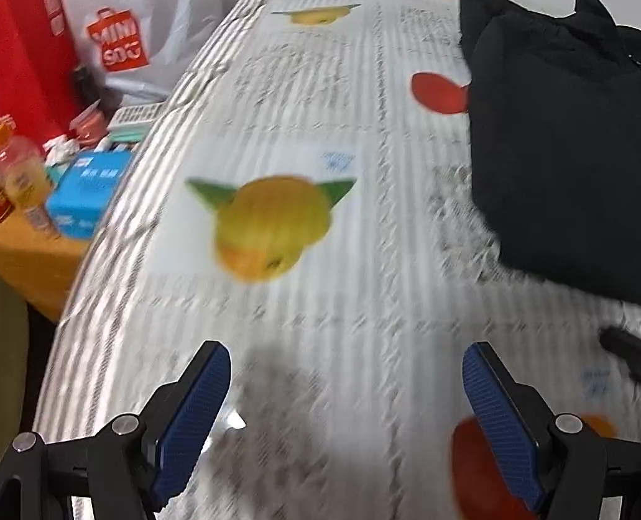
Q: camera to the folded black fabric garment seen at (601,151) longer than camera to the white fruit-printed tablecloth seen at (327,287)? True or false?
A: True.
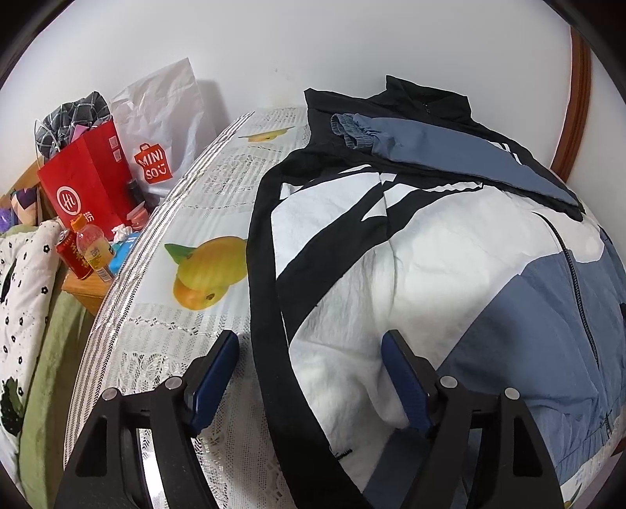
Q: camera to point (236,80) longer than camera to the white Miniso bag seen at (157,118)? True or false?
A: True.
